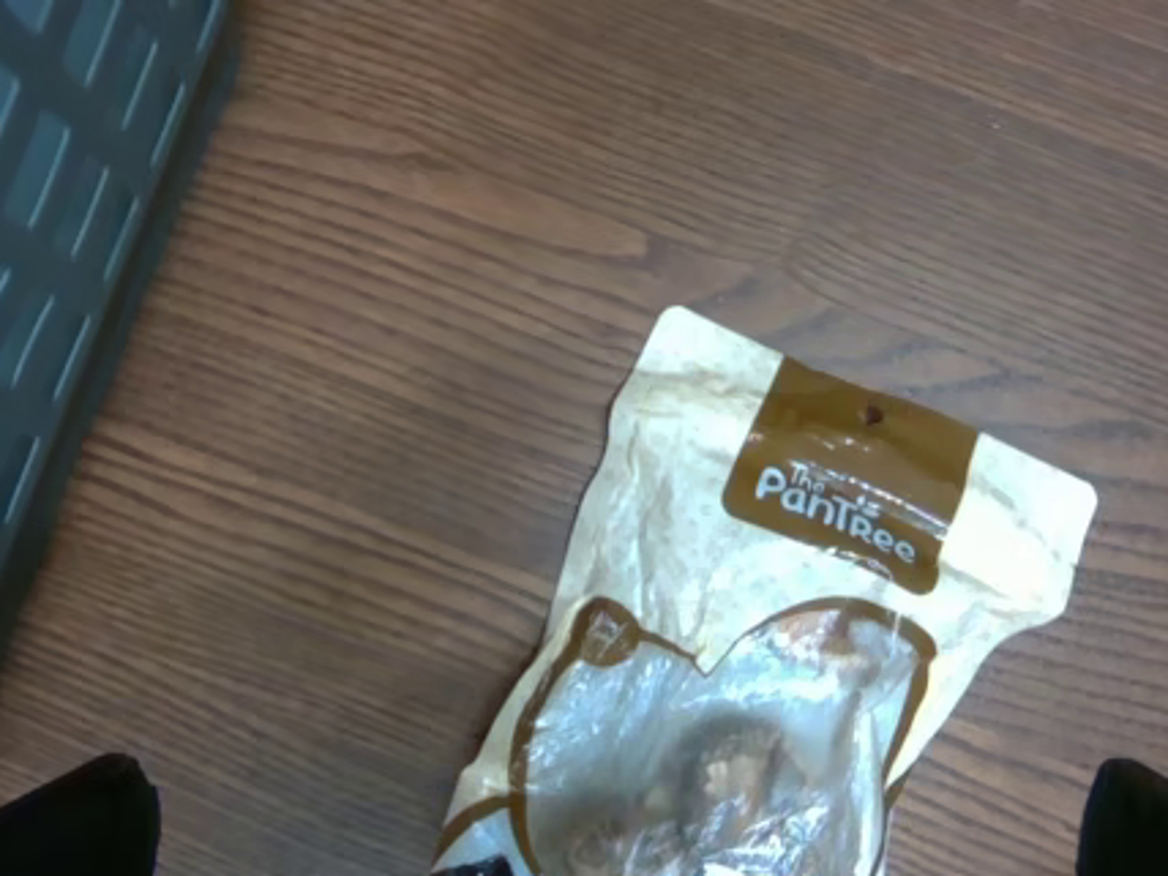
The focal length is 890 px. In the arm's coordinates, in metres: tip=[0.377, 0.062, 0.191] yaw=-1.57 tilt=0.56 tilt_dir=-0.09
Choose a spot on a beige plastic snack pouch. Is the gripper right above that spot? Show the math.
Beige plastic snack pouch: at (820, 541)
Going straight down, the gripper lands at: (572, 661)
Offset right in the image ≈ 0.074 m
Offset up in the image ≈ 0.038 m
Image right, in the arm's axes = (cos(yaw), sin(yaw)) = (cos(-1.57), sin(-1.57)) = (0.001, -1.000)
Image up, in the arm's axes = (-sin(yaw), cos(yaw)) = (1.000, 0.001)
Move = offset right * image right + offset up * image up = 0.074 * (0.001, -1.000) + 0.038 * (1.000, 0.001) = (0.038, -0.074) m
Target = tip + move = (0.377, 0.062) + (0.038, -0.074) = (0.415, -0.012) m
Length of the move = sqrt(0.038^2 + (-0.074)^2) = 0.083 m
Lined up (within 0.02 m)? 0.083 >= 0.02, so no
